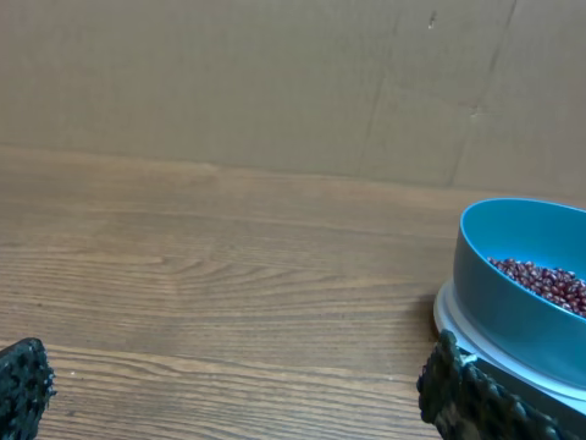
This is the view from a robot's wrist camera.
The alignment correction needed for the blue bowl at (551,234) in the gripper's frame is 0.270 m to the right and 0.090 m down.
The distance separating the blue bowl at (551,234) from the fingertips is 0.369 m.
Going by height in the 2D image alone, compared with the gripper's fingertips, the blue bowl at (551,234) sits higher.
